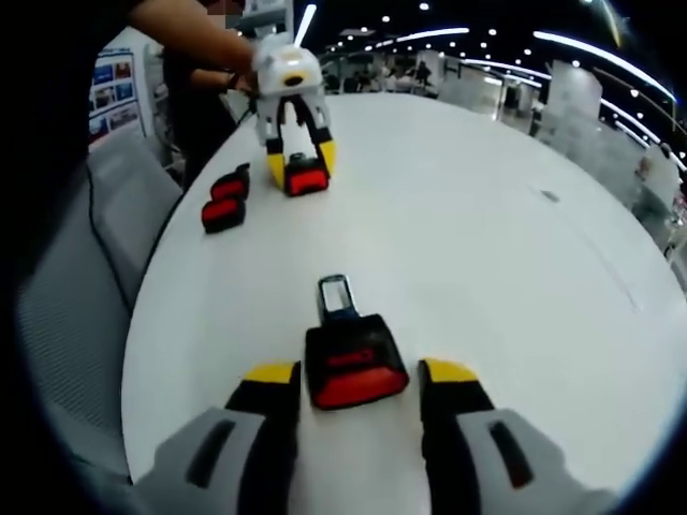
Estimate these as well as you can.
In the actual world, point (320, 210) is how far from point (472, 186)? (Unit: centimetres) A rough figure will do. 22
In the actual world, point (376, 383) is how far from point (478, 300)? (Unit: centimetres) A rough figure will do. 11
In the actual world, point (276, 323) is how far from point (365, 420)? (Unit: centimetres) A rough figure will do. 9
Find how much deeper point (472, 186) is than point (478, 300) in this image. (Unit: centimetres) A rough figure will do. 13
